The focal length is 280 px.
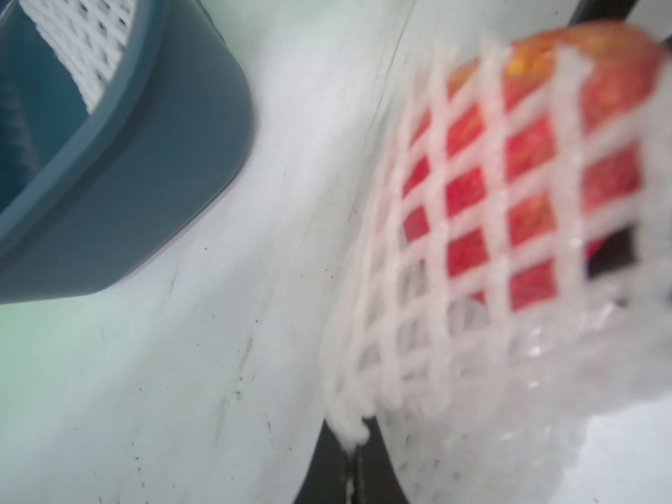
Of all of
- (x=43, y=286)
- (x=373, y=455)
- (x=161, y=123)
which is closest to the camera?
(x=373, y=455)

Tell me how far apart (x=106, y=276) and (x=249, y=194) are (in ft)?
0.24

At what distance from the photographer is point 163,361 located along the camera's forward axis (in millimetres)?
140

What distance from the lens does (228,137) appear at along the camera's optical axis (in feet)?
0.38

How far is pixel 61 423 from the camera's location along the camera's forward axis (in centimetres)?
15.6

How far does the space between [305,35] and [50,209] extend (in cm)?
11.6

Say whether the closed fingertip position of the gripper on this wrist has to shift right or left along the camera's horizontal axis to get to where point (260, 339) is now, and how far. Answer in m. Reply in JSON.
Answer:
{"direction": "left", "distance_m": 0.037}

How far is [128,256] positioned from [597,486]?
0.620 feet

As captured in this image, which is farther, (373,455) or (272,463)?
(272,463)

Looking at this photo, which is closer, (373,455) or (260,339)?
(373,455)

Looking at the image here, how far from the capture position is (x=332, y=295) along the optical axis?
0.12 meters

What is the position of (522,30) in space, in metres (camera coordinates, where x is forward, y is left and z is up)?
(0.102, -0.071, 0.079)

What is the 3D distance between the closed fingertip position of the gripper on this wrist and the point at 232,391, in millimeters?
59

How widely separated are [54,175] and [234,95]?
2.53 inches

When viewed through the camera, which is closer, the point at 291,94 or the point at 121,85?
the point at 121,85

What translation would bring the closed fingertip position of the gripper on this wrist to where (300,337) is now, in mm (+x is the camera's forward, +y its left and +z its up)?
(23, 20, 15)

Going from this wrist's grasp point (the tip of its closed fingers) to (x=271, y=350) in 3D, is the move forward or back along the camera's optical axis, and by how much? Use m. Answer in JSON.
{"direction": "forward", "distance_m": 0.027}

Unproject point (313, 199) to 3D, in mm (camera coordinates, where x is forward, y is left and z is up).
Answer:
(122, 9, 21)

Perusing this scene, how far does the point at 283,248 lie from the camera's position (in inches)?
4.90

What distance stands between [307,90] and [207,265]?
8.9 centimetres

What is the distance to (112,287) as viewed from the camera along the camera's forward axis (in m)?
0.15

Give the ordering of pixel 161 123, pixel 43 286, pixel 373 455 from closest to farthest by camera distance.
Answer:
pixel 373 455
pixel 161 123
pixel 43 286

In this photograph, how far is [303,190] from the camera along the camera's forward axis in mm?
124

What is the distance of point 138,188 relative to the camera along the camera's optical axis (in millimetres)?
99

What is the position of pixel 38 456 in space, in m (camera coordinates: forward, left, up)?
(0.159, 0.156, -0.100)

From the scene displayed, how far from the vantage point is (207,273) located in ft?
0.45

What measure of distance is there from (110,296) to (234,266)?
0.246 feet
